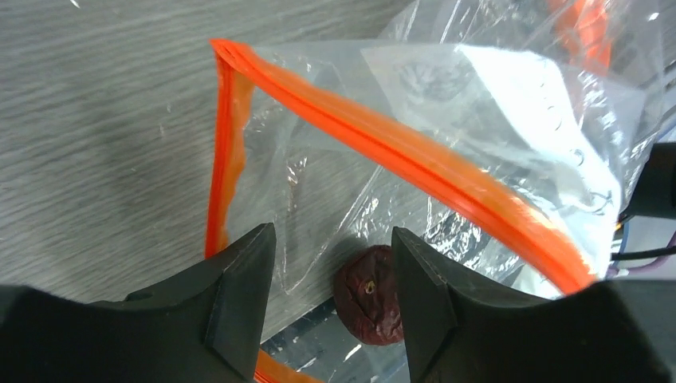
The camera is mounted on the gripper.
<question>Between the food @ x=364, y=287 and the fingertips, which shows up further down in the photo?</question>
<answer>the food @ x=364, y=287</answer>
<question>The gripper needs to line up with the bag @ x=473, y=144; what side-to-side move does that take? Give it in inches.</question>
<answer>right: 3.8 inches</answer>
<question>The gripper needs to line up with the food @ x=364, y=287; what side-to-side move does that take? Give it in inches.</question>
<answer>right: 0.7 inches</answer>
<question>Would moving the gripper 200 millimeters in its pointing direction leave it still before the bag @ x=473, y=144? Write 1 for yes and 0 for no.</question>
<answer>0</answer>
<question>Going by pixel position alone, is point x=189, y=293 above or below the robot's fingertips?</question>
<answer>below</answer>
